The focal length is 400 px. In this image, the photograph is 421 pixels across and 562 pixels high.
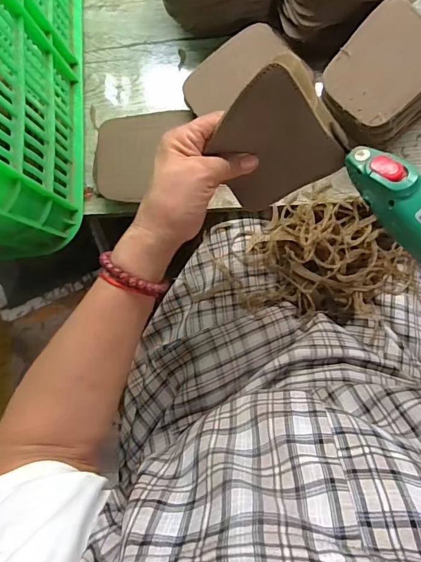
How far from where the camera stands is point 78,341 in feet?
1.045

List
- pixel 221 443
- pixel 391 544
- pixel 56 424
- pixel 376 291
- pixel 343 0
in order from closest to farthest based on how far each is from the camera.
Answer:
1. pixel 391 544
2. pixel 221 443
3. pixel 56 424
4. pixel 343 0
5. pixel 376 291

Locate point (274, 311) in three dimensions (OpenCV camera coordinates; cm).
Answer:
(7.5, 3.4, 46.0)

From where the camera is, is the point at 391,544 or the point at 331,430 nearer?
the point at 391,544

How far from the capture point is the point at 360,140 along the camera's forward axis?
0.408 m

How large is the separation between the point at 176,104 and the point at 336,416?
0.392 meters

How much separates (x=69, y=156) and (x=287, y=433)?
0.383m

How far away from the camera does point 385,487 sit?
0.694 feet

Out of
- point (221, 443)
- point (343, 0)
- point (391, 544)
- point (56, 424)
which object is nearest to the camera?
point (391, 544)

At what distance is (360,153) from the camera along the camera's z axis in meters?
0.263

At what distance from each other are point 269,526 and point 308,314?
1.006ft

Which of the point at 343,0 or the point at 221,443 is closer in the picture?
the point at 221,443

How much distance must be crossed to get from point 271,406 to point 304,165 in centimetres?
18.6

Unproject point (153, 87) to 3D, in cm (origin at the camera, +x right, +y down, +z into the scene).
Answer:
(-6.7, -23.5, 48.7)

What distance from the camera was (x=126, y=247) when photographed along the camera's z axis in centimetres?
32.2

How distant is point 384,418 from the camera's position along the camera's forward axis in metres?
0.294

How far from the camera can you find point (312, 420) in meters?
0.262

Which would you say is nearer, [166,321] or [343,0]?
[343,0]

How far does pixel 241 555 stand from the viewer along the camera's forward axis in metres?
0.179

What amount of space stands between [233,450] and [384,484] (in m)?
0.090

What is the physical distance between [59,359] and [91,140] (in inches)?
11.35

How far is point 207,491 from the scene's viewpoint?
0.757ft

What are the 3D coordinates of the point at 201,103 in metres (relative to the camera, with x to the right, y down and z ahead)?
(-0.008, -0.197, 0.439)
